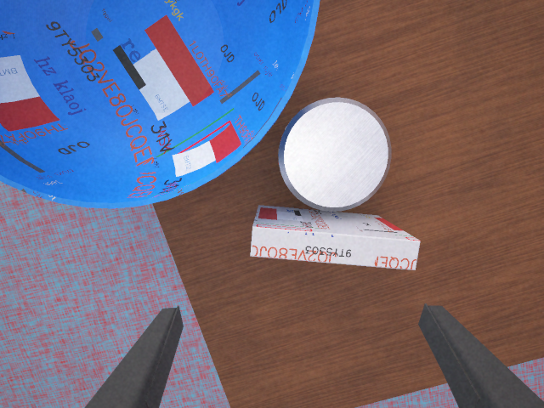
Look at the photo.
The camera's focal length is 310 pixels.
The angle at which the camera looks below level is 81 deg.
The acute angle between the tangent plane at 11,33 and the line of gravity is 41 deg.
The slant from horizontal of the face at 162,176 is 61 deg.
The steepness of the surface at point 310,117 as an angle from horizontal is 0 deg.
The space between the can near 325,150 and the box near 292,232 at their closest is 0.2 inches.
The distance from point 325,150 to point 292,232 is 2.9 inches.
